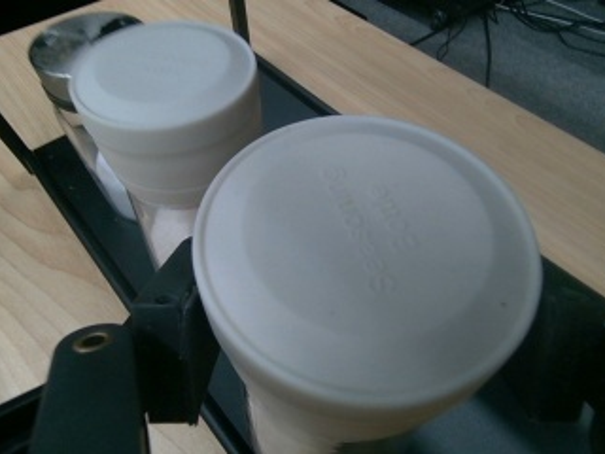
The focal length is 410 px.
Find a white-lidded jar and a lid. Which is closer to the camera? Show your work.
White-lidded jar: pixel (165, 80), depth ≈ 12.0 cm
Lid: pixel (388, 330), depth ≈ 6.0 cm
Comparison: 6.0 < 12.0
Closer: lid
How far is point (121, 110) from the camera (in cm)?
11.3
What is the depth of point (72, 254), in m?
0.259
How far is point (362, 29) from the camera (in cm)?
41.4
